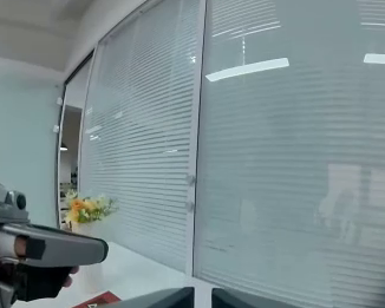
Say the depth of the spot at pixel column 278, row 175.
Maybe 477 mm.

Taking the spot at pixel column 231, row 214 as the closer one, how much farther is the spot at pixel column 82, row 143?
Estimated 779 mm.

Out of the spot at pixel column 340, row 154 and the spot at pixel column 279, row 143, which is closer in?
The spot at pixel column 340, row 154 is nearer.

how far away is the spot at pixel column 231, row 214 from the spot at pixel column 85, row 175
approx 1152 mm

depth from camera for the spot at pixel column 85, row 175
Around 1229 mm.

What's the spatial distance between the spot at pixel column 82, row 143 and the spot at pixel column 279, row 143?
It comes to 1376 mm.

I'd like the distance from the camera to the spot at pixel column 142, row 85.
Estimated at 940 mm.

